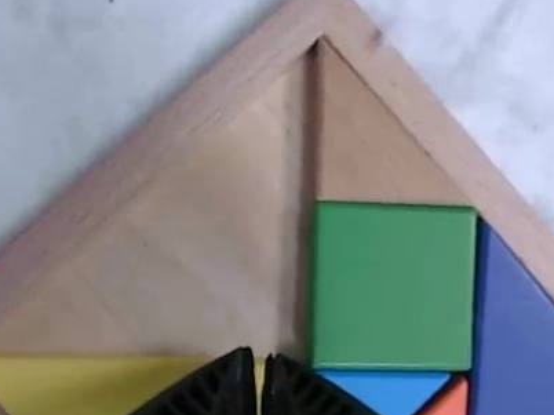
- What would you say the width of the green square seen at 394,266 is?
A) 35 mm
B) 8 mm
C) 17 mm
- A
